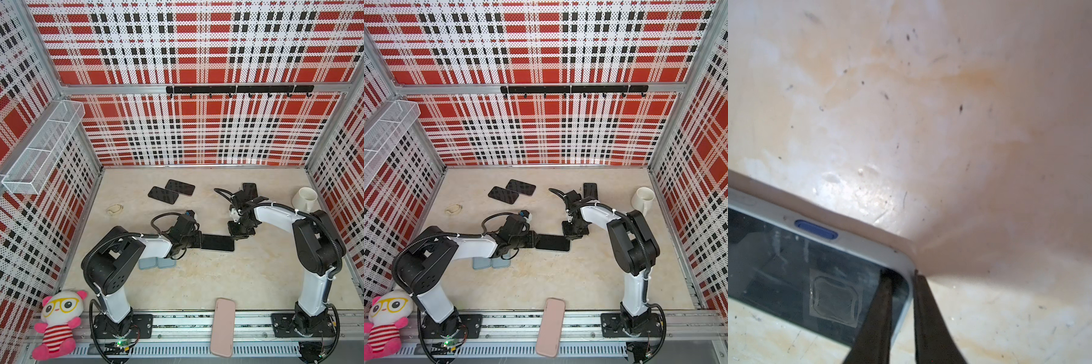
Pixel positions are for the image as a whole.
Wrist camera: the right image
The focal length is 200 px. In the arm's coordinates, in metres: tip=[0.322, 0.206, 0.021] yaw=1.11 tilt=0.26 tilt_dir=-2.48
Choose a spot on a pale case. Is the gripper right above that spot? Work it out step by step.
Pale case: pixel (765, 208)
Spot straight below the gripper: (900, 292)
Offset right in the image: about -0.067 m
Offset up in the image: about 0.032 m
Image right, in the arm's axes = (cos(yaw), sin(yaw)) = (cos(1.11), sin(1.11)) = (0.445, 0.896)
Image up, in the arm's axes = (-sin(yaw), cos(yaw)) = (-0.896, 0.445)
Move = offset right * image right + offset up * image up = -0.067 * (0.445, 0.896) + 0.032 * (-0.896, 0.445) = (-0.058, -0.046) m
Goal = tip + move = (0.322, 0.206) + (-0.058, -0.046) = (0.264, 0.160) m
Length of the move = sqrt((-0.058)^2 + (-0.046)^2) = 0.074 m
Lined up (within 0.02 m)? 0.074 >= 0.02, so no
